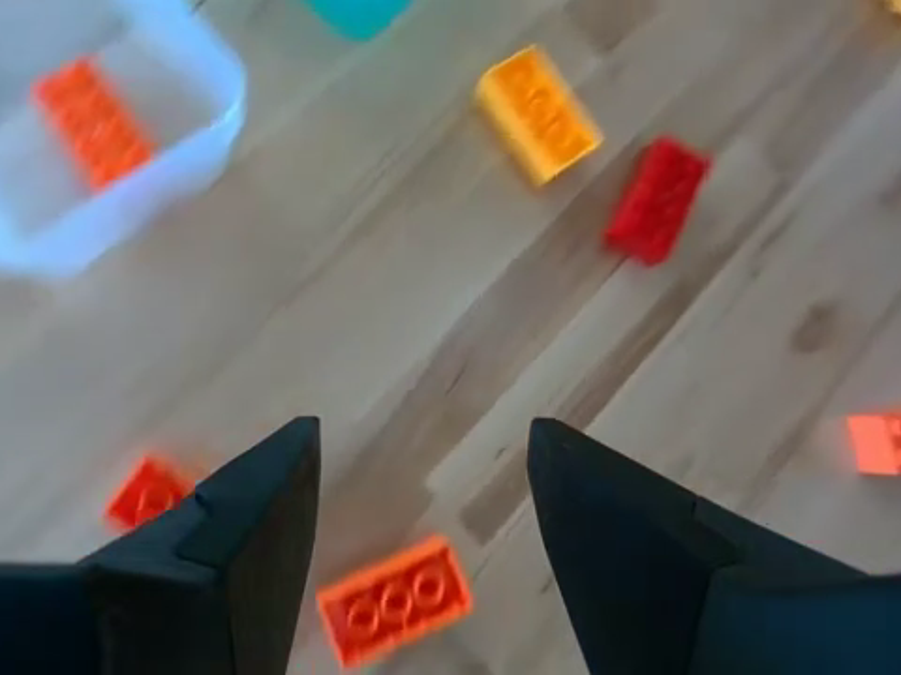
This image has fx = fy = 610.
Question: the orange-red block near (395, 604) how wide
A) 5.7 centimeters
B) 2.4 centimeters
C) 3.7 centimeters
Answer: C) 3.7 centimeters

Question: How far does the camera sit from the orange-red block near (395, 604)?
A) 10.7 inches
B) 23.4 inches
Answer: A) 10.7 inches

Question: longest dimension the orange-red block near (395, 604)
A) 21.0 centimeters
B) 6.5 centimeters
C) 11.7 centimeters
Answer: B) 6.5 centimeters

